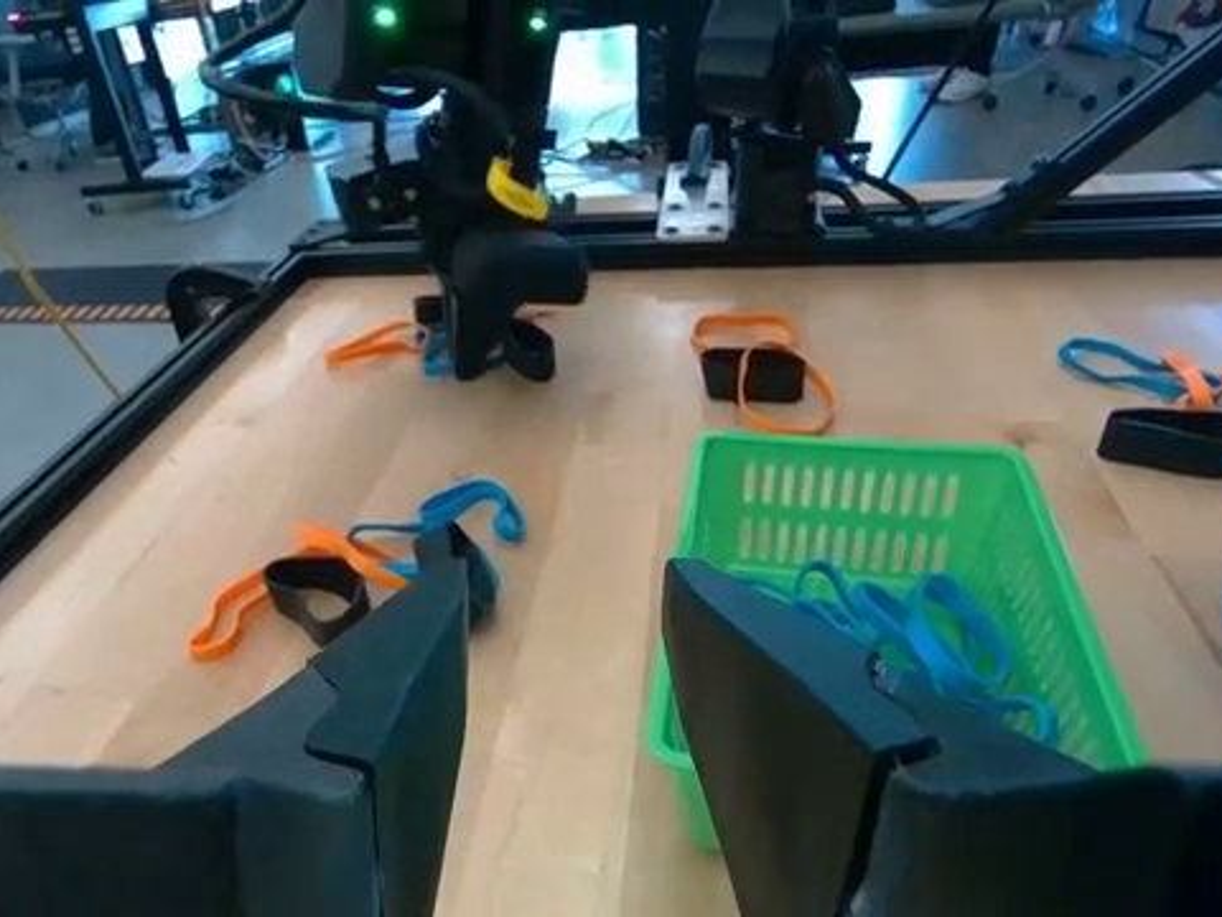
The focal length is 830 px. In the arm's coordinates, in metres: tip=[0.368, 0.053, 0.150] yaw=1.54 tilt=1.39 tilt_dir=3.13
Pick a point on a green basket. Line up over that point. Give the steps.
Green basket: at (907, 510)
Where the gripper would land: below the picture
Gap right in the picture ~ 0.131 m
Gap up in the picture ~ 0.171 m
Picture right, in the arm's axes = (cos(yaw), sin(yaw)) = (cos(1.54), sin(1.54)) = (0.031, 1.000)
Picture up, in the arm's axes = (-sin(yaw), cos(yaw)) = (-1.000, 0.031)
Move = gap right * picture right + gap up * picture up = 0.131 * (0.031, 1.000) + 0.171 * (-1.000, 0.031) = (-0.167, 0.136) m
Goal = tip + move = (0.368, 0.053) + (-0.167, 0.136) = (0.201, 0.189) m
Length of the move = sqrt((-0.167)**2 + 0.136**2) = 0.215 m
Already lined up (within 0.02 m)? 0.215 >= 0.02, so no
